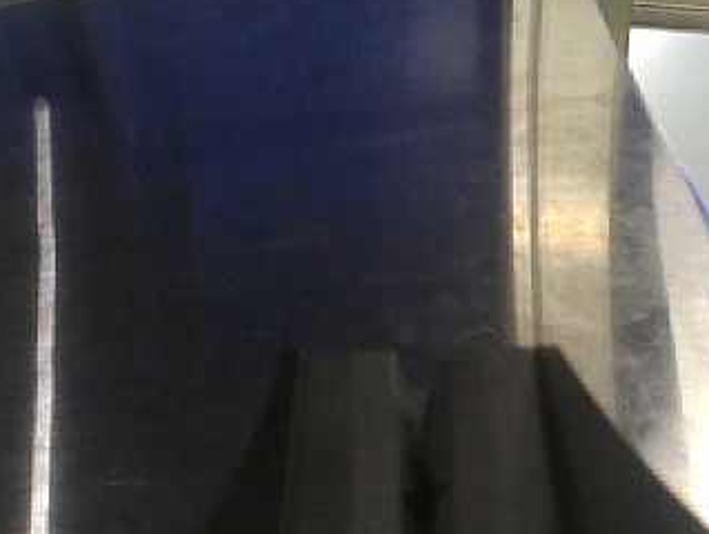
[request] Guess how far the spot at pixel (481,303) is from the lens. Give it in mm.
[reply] 306
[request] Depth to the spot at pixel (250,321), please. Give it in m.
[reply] 0.305
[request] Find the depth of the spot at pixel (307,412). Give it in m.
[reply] 0.102
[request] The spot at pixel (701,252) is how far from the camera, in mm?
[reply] 318
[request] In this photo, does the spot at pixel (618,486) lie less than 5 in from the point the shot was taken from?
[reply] yes
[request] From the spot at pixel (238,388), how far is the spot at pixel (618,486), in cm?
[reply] 20.2
